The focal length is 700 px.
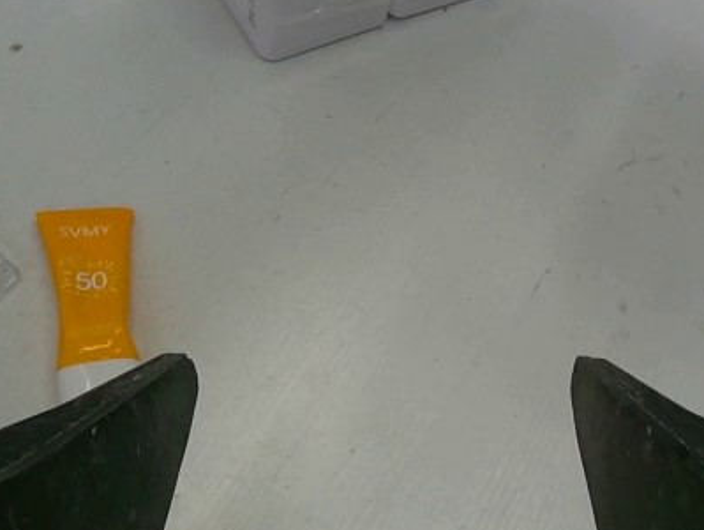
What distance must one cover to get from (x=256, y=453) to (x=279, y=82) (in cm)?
22.3

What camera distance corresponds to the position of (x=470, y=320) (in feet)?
1.224

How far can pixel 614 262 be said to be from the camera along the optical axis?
40.2 centimetres

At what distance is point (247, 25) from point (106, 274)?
17.9 cm

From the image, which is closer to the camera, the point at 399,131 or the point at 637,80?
the point at 399,131

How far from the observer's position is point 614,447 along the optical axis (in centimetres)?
11.6

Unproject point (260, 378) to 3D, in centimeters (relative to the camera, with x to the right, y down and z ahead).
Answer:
(-4.5, 5.6, 34.4)

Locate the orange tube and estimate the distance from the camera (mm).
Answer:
(90,297), 329 mm

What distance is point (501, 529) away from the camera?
32.5 cm

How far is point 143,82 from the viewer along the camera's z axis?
0.416 meters

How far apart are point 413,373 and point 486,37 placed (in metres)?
0.247

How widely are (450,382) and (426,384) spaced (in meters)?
0.013

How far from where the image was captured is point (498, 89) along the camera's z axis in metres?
0.451

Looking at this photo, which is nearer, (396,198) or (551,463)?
(551,463)

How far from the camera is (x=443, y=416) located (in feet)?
1.139

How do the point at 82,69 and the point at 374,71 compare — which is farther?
the point at 374,71

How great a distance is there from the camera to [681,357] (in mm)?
379

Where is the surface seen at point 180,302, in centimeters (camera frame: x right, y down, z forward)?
(-8.6, 2.0, 35.7)
